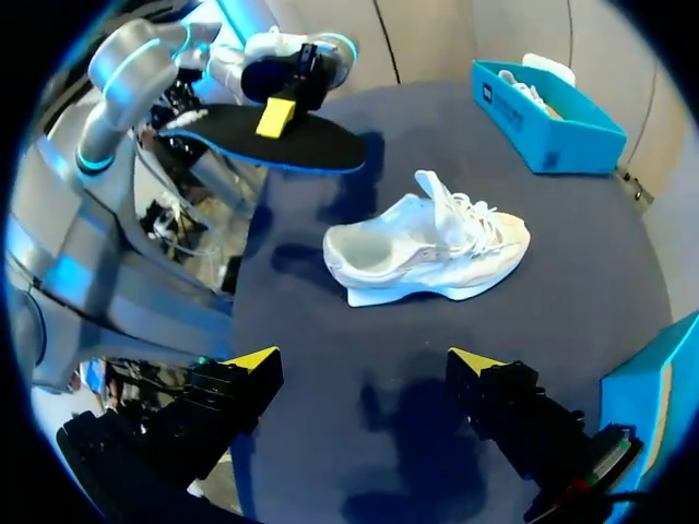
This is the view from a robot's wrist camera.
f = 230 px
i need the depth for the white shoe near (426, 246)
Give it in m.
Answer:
~0.223m
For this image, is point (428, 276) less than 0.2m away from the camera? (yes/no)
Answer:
no
